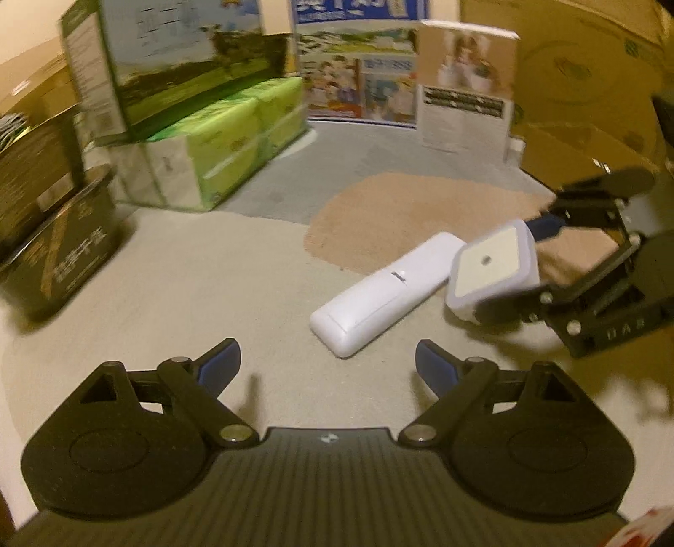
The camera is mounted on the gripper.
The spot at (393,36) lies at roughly 37.3 centimetres from the camera.
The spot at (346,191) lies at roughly 33.1 centimetres from the camera.
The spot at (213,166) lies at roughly 30.5 centimetres from the camera.
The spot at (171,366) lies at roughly 8.9 centimetres from the camera.
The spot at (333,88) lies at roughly 47.4 centimetres from the camera.
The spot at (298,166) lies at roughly 38.5 centimetres from the camera.
